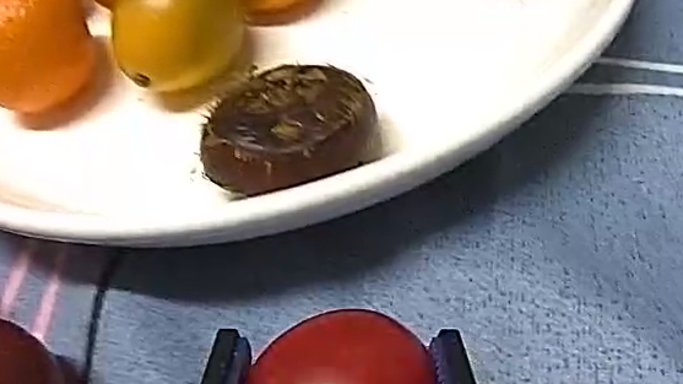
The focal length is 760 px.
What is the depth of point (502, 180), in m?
0.18
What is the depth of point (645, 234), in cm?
16.6
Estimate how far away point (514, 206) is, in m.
0.18
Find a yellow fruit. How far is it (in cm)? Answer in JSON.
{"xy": [175, 15], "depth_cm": 19.5}
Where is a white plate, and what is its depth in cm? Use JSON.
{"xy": [455, 60], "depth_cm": 21.2}
